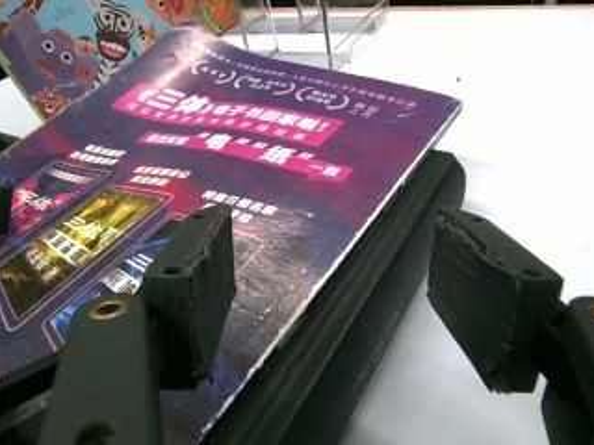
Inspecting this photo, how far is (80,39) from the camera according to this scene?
360 mm

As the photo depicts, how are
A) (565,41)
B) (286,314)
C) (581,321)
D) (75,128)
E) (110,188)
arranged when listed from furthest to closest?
(565,41)
(75,128)
(110,188)
(286,314)
(581,321)

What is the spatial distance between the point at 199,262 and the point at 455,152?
202mm

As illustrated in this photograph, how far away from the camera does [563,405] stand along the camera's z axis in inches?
2.52

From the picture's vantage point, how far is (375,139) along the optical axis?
0.177 m

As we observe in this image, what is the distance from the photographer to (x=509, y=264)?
0.235 ft

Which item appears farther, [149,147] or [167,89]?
[167,89]

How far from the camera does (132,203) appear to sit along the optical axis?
17.2 cm

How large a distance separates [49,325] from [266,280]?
7.0 centimetres

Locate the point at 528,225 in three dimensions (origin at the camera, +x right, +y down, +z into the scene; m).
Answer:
(0.108, 0.001, 0.187)

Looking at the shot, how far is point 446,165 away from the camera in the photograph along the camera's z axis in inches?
6.69

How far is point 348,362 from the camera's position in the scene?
0.123 m

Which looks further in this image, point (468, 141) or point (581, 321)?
point (468, 141)

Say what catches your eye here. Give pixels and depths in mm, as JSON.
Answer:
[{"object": "book", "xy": [214, 167], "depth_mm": 178}, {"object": "black case", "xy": [390, 279], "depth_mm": 138}]

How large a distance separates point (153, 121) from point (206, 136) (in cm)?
4.1

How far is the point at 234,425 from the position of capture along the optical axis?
107 millimetres

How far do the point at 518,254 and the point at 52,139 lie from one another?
225mm

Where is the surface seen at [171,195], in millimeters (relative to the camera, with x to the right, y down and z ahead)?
(-52, -11, 169)
